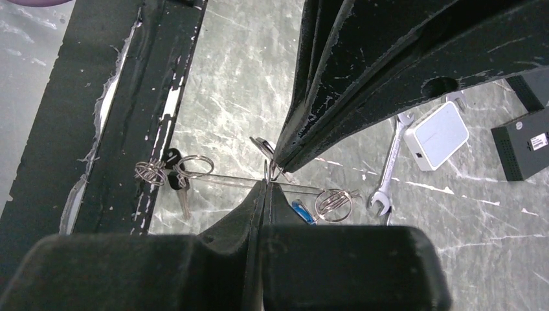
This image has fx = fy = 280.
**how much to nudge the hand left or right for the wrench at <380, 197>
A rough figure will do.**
right by 15 centimetres

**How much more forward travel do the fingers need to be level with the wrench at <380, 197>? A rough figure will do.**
13 centimetres

